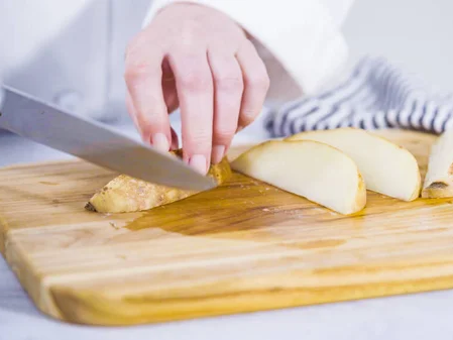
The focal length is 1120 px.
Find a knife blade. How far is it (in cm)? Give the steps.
Pixel: (94, 142)
Edge pixels: (1, 106), (211, 187)
Size in the image = √((211 - 1)² + (187 - 106)²) = 225 px
Physical size ≈ 13.3 cm
Distance from the camera = focal length · physical size / size in the image = 1120 · 13.3 / 225 = 66.2 cm
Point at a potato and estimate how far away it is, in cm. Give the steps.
Pixel: (145, 192)
Edge pixels: (85, 206), (231, 173)
Size in the image = √((231 - 85)² + (206 - 173)²) = 150 px
Physical size ≈ 9.2 cm
Distance from the camera = focal length · physical size / size in the image = 1120 · 9.2 / 150 = 68.7 cm
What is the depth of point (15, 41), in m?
0.869
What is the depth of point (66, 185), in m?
0.738
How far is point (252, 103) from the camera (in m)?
0.727
